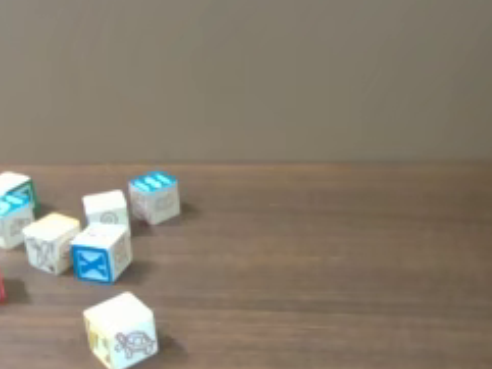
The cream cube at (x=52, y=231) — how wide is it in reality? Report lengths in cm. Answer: 3.6 centimetres
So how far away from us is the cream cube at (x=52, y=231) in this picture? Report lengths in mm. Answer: 472 millimetres
